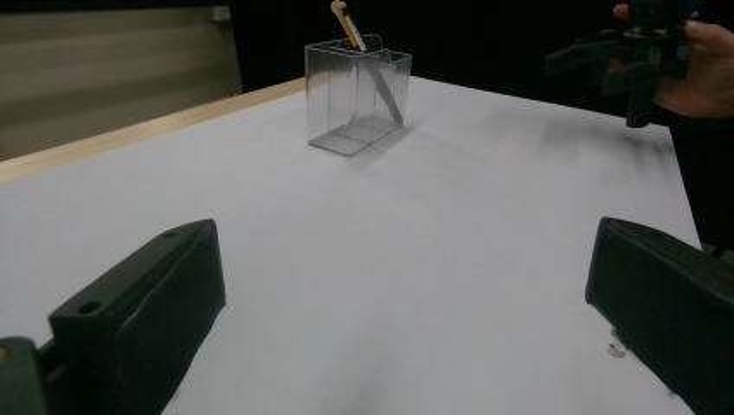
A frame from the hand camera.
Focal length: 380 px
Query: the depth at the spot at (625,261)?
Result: 8.9 centimetres
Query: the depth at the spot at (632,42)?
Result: 40.2 centimetres
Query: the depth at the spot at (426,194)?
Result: 33.9 centimetres
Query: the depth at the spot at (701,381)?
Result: 7.2 centimetres
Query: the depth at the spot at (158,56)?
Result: 143.9 centimetres
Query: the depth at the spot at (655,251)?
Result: 8.3 centimetres
